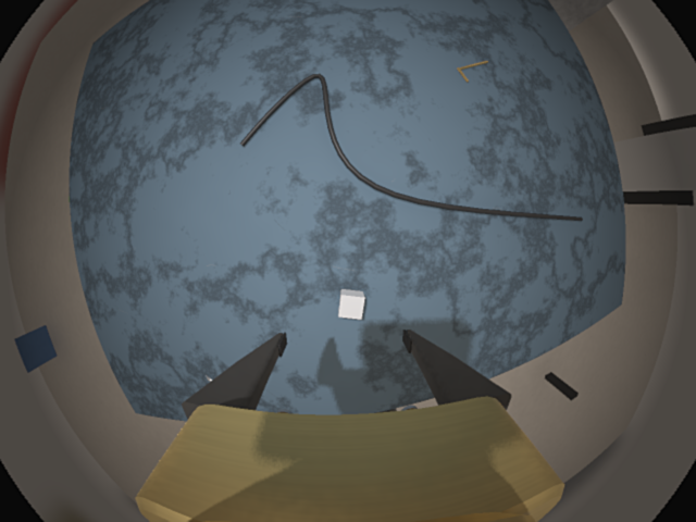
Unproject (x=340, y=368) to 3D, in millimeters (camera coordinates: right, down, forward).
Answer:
(-8, 128, 278)

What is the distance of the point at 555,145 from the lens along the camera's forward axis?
0.244m

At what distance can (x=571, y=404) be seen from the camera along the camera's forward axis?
4.340 feet

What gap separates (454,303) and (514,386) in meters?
1.562

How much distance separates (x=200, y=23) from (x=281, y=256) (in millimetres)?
384

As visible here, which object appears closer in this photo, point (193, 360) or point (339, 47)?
point (339, 47)

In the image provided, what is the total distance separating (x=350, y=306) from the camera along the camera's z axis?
243mm

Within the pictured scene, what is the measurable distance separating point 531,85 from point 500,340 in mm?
375

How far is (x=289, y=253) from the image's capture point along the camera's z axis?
0.842 feet

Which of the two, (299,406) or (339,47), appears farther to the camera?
(299,406)

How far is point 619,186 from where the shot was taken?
0.254m

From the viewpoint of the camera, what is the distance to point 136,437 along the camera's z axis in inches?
49.26

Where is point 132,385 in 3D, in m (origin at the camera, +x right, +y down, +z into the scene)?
(-0.379, 0.218, 0.280)

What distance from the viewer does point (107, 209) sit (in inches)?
9.37

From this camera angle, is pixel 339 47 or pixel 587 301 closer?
pixel 339 47

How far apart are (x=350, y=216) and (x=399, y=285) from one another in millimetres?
90

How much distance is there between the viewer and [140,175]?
23.5cm

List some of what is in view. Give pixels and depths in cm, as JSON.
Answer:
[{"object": "cube", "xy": [351, 303], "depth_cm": 24.3}, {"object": "hex key", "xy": [467, 66], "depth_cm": 22.4}]
